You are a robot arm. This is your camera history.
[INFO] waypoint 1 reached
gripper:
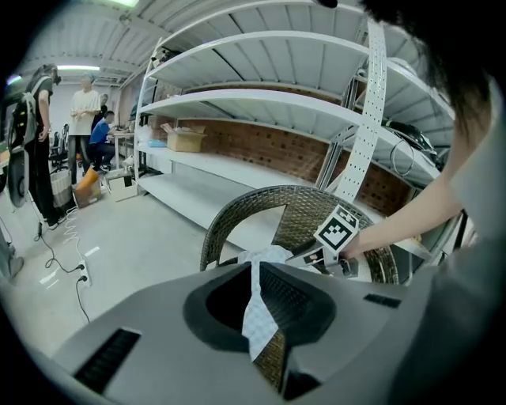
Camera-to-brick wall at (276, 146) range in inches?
43.0
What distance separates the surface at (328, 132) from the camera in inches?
25.7
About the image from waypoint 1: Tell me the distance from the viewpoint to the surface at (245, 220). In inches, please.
40.2
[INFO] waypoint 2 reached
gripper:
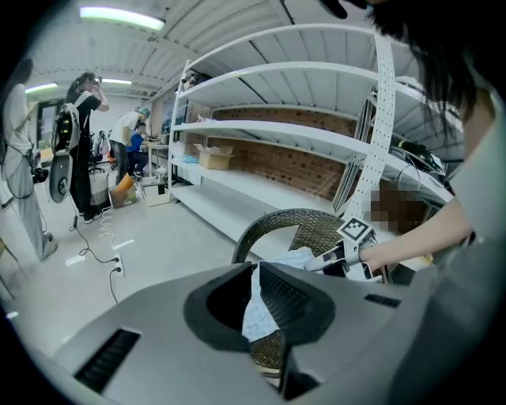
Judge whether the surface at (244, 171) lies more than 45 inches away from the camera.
Yes.
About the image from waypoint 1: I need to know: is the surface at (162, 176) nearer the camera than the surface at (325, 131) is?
No.
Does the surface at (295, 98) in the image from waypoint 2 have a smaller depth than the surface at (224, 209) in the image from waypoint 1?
No.
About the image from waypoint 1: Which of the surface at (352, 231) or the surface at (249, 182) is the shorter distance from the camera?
surface at (352, 231)
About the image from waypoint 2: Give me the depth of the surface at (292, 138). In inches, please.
30.8
